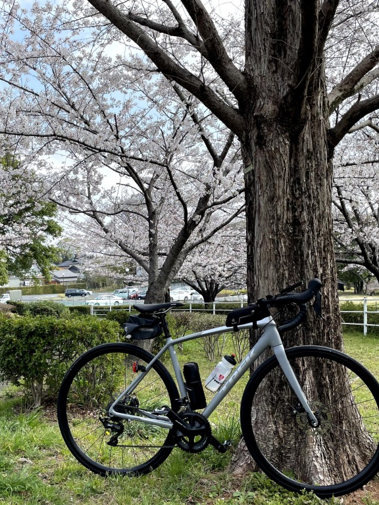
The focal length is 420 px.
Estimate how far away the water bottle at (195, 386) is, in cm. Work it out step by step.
Edges: (188, 362), (199, 409)
Real span ~ 28.2 cm
Span in the image = sqrt((199 - 188)**2 + (409 - 362)**2) = 48 px
Depth = focal length * real span / span in the image = 420 * 28.2 / 48 = 246.8 cm
